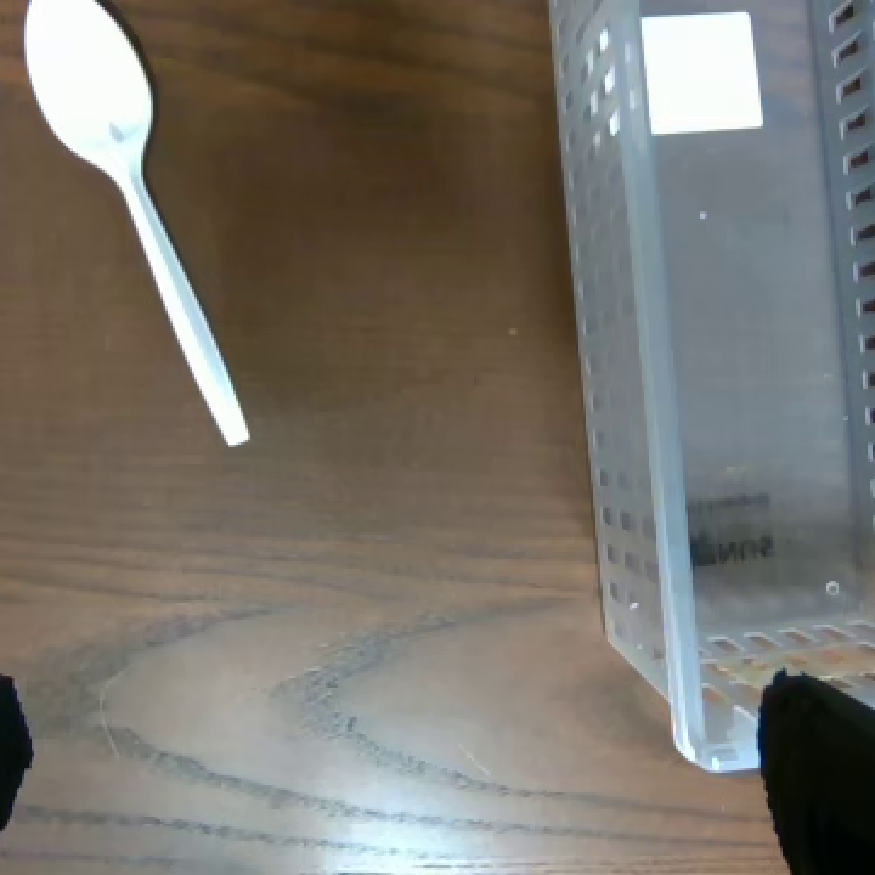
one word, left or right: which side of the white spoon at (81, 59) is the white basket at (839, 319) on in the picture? right
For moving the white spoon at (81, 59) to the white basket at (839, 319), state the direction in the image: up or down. down
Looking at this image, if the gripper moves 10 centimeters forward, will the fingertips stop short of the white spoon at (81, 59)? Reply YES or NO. YES
